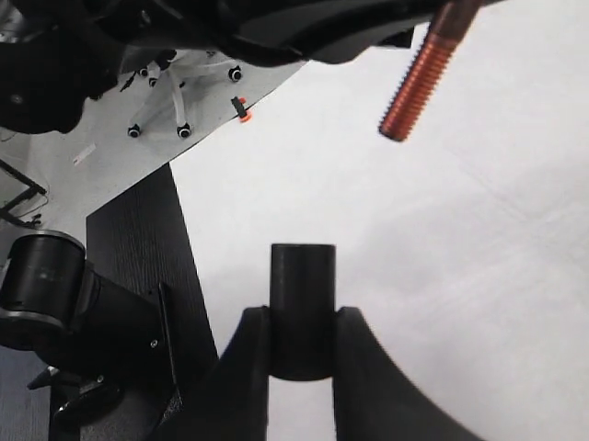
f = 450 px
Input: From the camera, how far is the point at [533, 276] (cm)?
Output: 35.8 centimetres
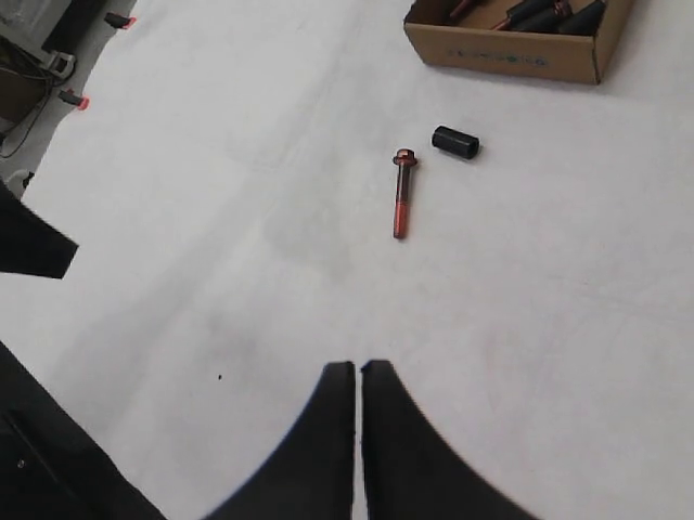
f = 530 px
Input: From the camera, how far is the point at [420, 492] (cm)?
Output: 7.0 centimetres
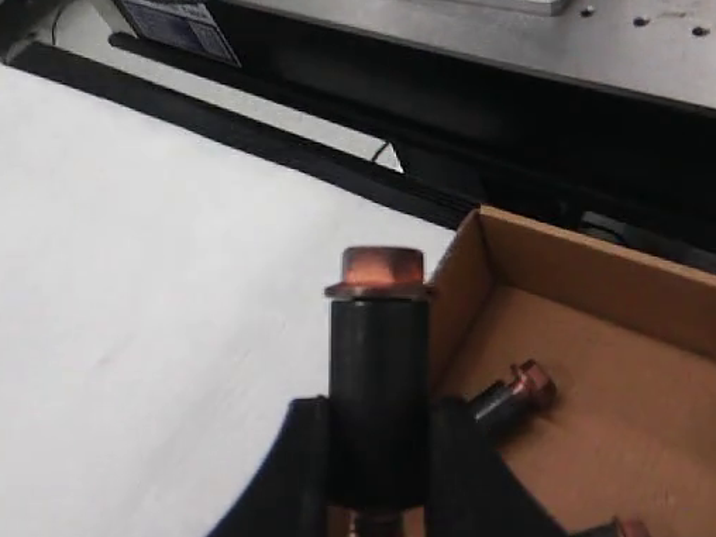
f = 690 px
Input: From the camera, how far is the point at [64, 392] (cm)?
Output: 36.8 centimetres
